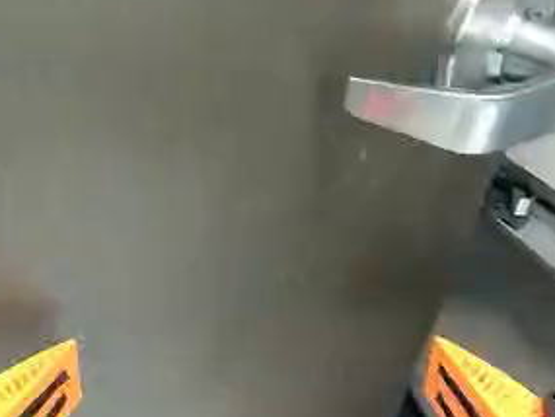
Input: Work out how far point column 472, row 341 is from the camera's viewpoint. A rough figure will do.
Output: Close to 108cm.
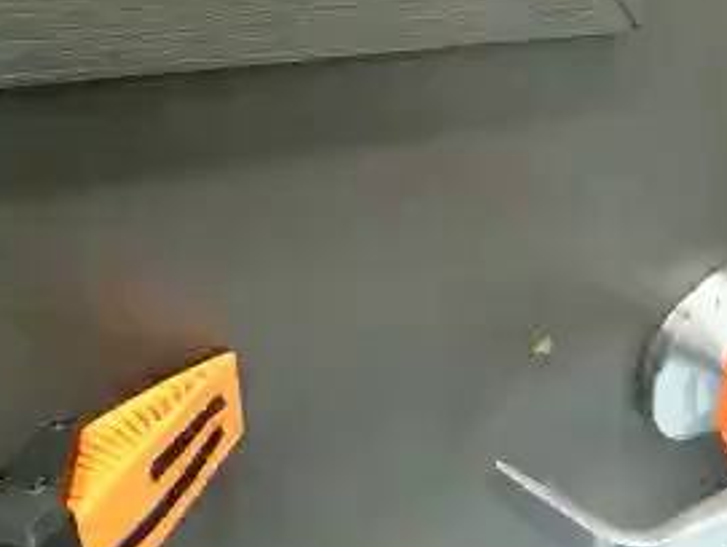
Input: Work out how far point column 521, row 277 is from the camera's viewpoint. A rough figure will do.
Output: Close to 21cm.
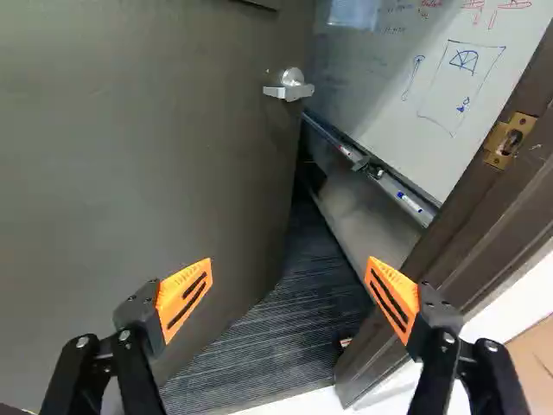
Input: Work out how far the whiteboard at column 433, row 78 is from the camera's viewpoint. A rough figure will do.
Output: Close to 67cm.
